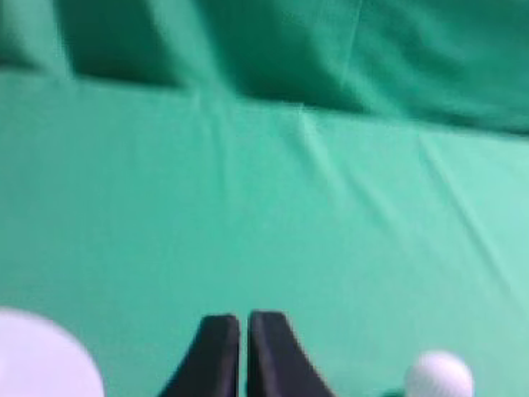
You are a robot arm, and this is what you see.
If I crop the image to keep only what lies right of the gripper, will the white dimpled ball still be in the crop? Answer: yes
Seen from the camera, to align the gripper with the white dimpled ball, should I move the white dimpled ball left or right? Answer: left
